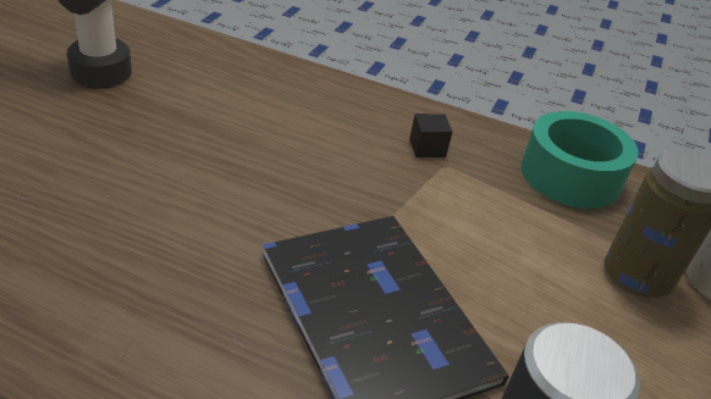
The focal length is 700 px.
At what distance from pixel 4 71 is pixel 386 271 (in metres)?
0.519

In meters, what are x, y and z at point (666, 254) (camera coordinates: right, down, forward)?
(0.257, 0.046, 0.594)

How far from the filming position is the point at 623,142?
0.739 meters

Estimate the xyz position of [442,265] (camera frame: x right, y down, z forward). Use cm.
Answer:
(7.8, 5.9, 63.3)

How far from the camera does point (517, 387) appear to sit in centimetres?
42.2

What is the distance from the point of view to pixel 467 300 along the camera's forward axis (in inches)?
23.76

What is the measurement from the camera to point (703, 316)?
24.58 inches

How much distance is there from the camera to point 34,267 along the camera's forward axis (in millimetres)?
572

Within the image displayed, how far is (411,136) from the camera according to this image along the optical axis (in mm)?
777

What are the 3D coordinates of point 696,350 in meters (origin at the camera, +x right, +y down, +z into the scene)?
(0.281, 0.125, 0.593)

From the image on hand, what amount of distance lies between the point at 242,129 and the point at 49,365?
1.117ft

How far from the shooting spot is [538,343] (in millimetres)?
418

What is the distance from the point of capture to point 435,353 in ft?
1.770

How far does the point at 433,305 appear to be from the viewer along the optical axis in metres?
0.577

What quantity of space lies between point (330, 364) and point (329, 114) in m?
0.360
